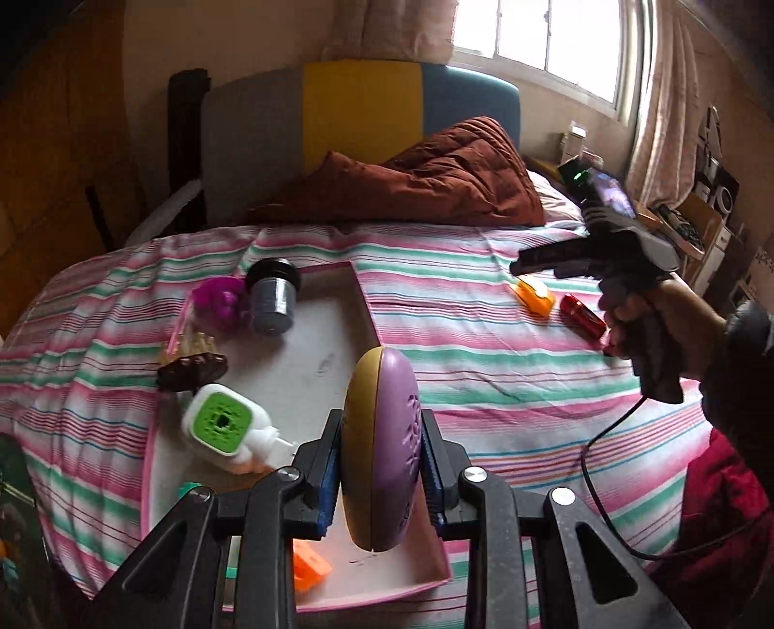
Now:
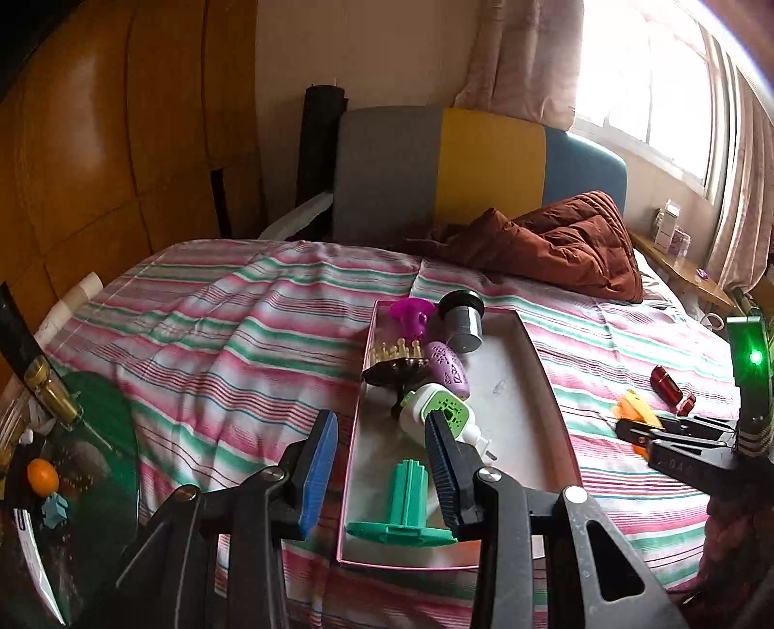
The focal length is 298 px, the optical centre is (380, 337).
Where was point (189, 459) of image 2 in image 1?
[60, 500]
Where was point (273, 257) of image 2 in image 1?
[123, 266]
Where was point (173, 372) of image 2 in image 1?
[47, 415]
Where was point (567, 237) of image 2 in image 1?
[440, 167]
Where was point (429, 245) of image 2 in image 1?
[272, 209]
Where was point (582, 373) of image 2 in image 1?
[454, 322]
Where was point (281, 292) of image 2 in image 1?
[123, 303]
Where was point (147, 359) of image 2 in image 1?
[30, 407]
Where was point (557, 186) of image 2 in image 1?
[438, 122]
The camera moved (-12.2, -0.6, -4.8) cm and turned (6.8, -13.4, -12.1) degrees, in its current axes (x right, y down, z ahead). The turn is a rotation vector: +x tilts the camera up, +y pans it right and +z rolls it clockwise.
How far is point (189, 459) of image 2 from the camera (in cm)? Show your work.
In image 1: (60, 500)
Lens distortion: too large to triangulate
Depth ≈ 22.0 cm
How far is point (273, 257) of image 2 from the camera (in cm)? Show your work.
In image 1: (123, 266)
Lens distortion: too large to triangulate
Depth ≈ 52.5 cm
